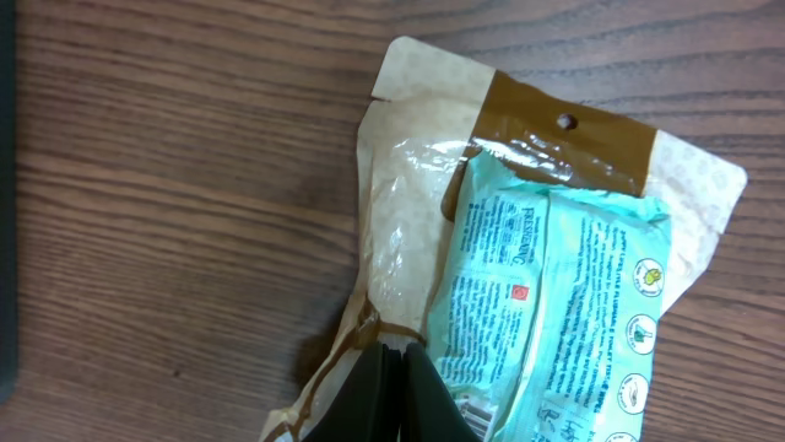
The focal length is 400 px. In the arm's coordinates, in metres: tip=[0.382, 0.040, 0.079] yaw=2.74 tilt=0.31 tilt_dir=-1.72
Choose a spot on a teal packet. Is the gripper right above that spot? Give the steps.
Teal packet: at (553, 306)
Going straight down, the gripper lands at: (402, 292)
Error right in the image ≈ 0.052 m
Error up in the image ≈ 0.000 m
Image right, in the arm's axes = (cos(yaw), sin(yaw)) = (cos(2.74), sin(2.74)) = (-0.920, 0.391)
Image up, in the arm's axes = (-sin(yaw), cos(yaw)) = (-0.391, -0.920)
Move = error right × image right + error up × image up = 0.052 × (-0.920, 0.391) + 0.000 × (-0.391, -0.920) = (-0.048, 0.020) m
Target = tip + move = (0.382, 0.040) + (-0.048, 0.020) = (0.334, 0.060) m
Length of the move = √((-0.048)² + 0.020²) = 0.052 m
Lined up (within 0.02 m)? 0.052 ≥ 0.02, so no
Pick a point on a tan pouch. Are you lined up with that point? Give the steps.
Tan pouch: at (405, 210)
Going straight down, the gripper lands at: (402, 292)
Error right in the image ≈ 0.001 m
Error up in the image ≈ 0.029 m
Image right, in the arm's axes = (cos(yaw), sin(yaw)) = (cos(2.74), sin(2.74)) = (-0.920, 0.391)
Image up, in the arm's axes = (-sin(yaw), cos(yaw)) = (-0.391, -0.920)
Move = error right × image right + error up × image up = 0.001 × (-0.920, 0.391) + 0.029 × (-0.391, -0.920) = (-0.012, -0.026) m
Target = tip + move = (0.382, 0.040) + (-0.012, -0.026) = (0.370, 0.014) m
Length of the move = √((-0.012)² + (-0.026)²) = 0.029 m
Lined up (within 0.02 m)? 0.029 ≥ 0.02, so no
